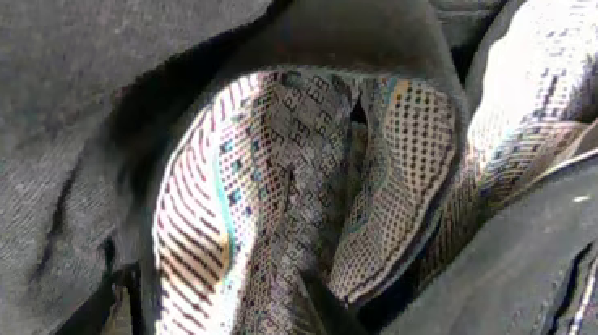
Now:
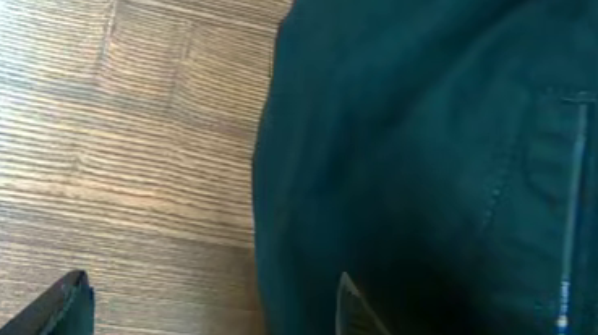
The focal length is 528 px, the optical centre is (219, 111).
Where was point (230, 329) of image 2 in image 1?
out of view
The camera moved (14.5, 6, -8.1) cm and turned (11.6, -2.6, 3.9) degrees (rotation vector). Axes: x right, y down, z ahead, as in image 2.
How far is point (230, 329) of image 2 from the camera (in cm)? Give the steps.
In image 1: out of view, so can't triangulate
Depth by eye ≈ 25.6 cm
